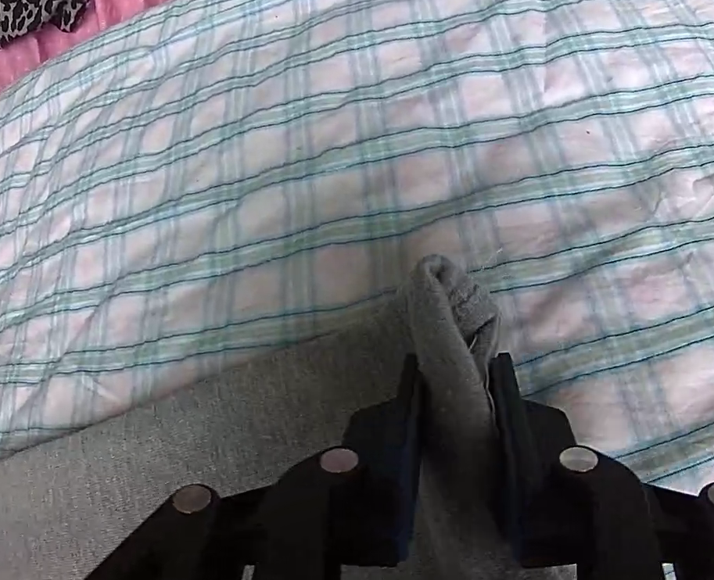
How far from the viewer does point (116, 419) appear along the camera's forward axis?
0.154m

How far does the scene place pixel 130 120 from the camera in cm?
24.6

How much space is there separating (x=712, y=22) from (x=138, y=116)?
1.025ft

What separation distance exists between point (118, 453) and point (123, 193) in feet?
0.430

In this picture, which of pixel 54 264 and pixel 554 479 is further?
pixel 54 264

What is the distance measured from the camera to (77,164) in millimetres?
247

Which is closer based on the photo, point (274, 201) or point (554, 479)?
point (554, 479)

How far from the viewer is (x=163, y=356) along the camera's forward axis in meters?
0.168

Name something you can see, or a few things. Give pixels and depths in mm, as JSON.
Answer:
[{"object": "pants", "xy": [107, 519], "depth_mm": 137}]

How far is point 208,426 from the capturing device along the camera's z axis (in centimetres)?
14.3

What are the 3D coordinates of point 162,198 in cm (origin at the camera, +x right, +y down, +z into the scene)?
(-9.2, -4.0, 21.0)

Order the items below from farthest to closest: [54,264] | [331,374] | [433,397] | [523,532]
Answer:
[54,264]
[331,374]
[433,397]
[523,532]

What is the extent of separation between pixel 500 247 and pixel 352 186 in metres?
0.062

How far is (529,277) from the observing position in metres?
0.140

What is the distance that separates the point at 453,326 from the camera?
0.113m

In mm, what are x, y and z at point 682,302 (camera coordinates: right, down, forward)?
(94, 5, 118)

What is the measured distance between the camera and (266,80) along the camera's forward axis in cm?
22.2

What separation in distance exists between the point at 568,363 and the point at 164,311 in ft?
0.476
